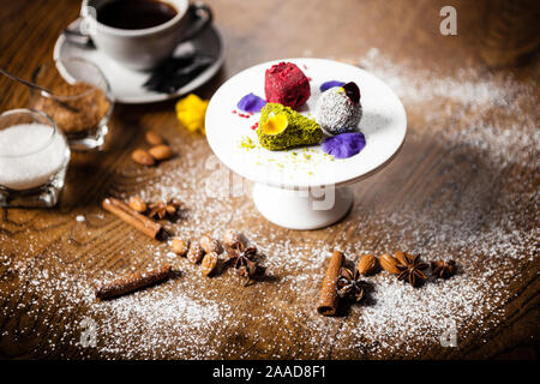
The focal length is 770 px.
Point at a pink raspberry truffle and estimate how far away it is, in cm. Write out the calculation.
Position in the image: (287, 85)
Edges: (267, 70), (306, 100)
Span in the image = √((306 - 267)² + (100 - 70)²) = 49 px
Physical span ≈ 4.4 cm
Distance = focal length · physical span / span in the image = 770 · 4.4 / 49 = 69.1 cm
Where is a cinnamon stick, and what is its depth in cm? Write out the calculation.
Position in the image: (133, 282)
Edges: (96, 294), (172, 269)
Span in the image = √((172 - 96)² + (294 - 269)²) = 80 px
Physical span ≈ 7.1 cm
Distance = focal length · physical span / span in the image = 770 · 7.1 / 80 = 68.3 cm
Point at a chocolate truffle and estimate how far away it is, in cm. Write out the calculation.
Position in the image: (340, 109)
Edges: (328, 132), (354, 83)
Span in the image = √((354 - 328)² + (132 - 83)²) = 55 px
Physical span ≈ 4.8 cm
Distance = focal length · physical span / span in the image = 770 · 4.8 / 55 = 67.2 cm
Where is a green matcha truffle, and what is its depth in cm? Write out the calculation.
Position in the image: (286, 129)
Edges: (259, 123), (322, 136)
Span in the image = √((322 - 259)² + (136 - 123)²) = 64 px
Physical span ≈ 5.5 cm
Distance = focal length · physical span / span in the image = 770 · 5.5 / 64 = 66.2 cm
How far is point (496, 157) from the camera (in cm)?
79.9
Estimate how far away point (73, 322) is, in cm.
66.9
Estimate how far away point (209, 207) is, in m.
0.764
